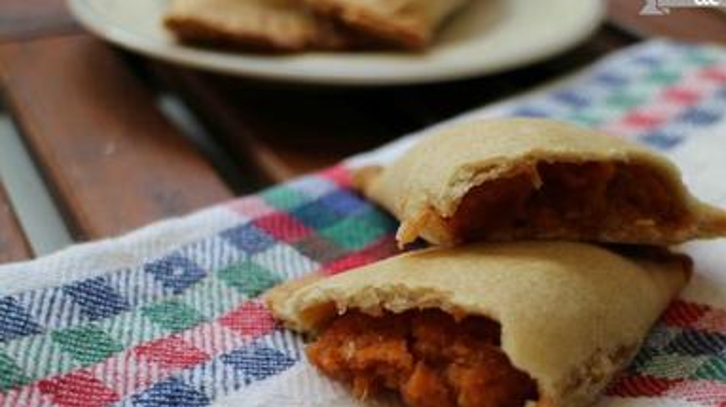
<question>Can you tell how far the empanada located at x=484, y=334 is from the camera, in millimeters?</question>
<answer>376</answer>
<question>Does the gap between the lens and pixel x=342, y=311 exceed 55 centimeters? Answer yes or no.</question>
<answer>No</answer>
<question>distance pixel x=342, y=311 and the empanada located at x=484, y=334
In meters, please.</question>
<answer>0.038</answer>
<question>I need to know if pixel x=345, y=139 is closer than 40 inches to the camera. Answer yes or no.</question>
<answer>Yes</answer>
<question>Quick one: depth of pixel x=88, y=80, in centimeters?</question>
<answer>53.7</answer>
